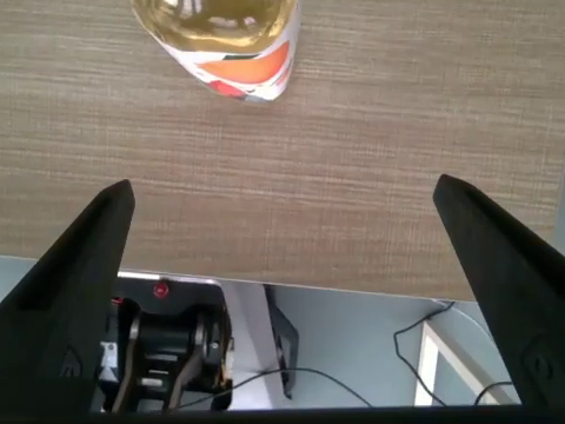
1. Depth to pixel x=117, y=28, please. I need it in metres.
About 0.247 metres.
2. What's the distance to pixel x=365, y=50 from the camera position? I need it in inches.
About 9.7 inches.
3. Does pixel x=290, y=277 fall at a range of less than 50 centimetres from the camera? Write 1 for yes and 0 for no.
1
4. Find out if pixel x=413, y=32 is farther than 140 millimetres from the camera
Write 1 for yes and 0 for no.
1
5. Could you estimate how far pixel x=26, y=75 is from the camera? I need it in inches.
About 9.8 inches.
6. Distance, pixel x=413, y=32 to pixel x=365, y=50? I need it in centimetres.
About 3.1 centimetres.
